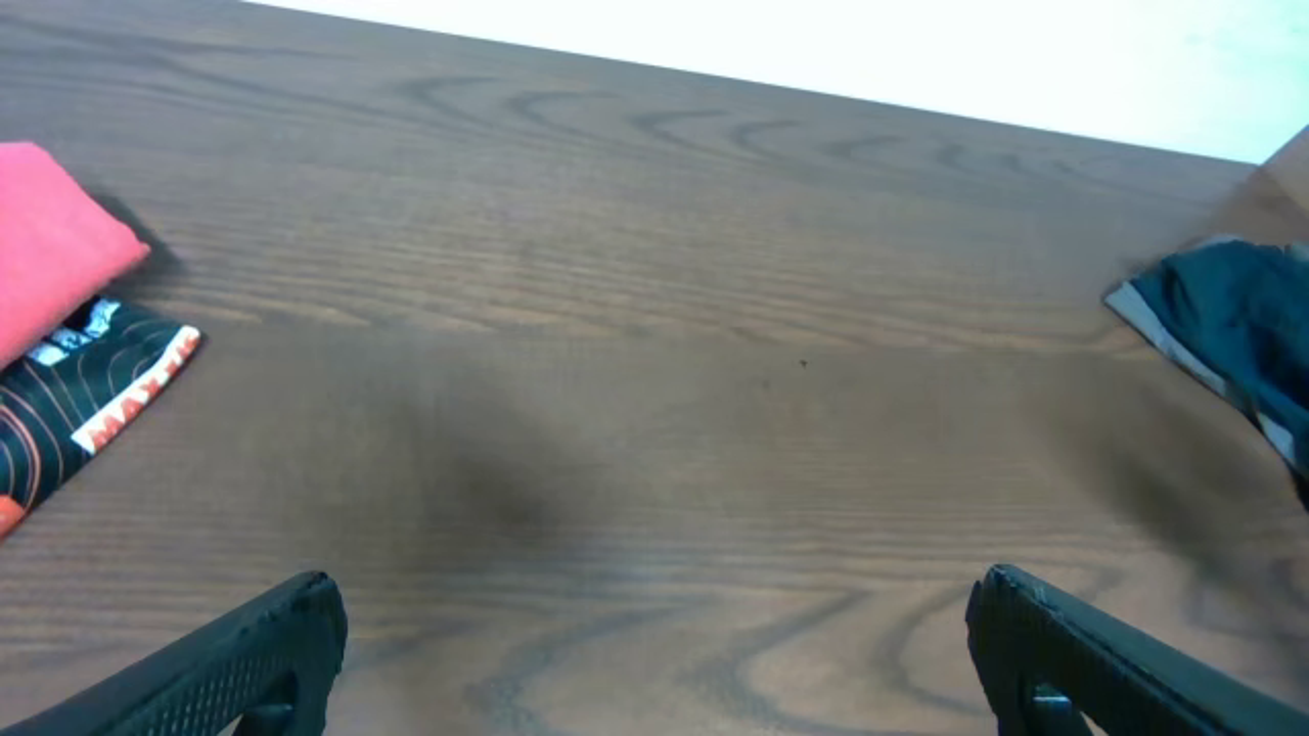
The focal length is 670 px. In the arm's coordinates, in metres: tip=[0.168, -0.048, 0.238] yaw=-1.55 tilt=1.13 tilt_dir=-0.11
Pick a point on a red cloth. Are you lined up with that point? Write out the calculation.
Red cloth: at (70, 246)
Going straight down, the gripper lands: below the picture
Offset right in the picture ≈ -0.243 m
Offset up in the picture ≈ 0.208 m
Picture right, in the arm's axes = (cos(yaw), sin(yaw)) = (cos(-1.55), sin(-1.55)) = (0.021, -1.000)
Picture up, in the arm's axes = (-sin(yaw), cos(yaw)) = (1.000, 0.021)
Move = offset right * picture right + offset up * picture up = -0.243 * (0.021, -1.000) + 0.208 * (1.000, 0.021) = (0.203, 0.247) m
Goal = tip + move = (0.168, -0.048) + (0.203, 0.247) = (0.371, 0.199) m
Length of the move = sqrt(0.203^2 + 0.247^2) = 0.320 m
Lined up (within 0.02 m)? 0.320 >= 0.02, so no
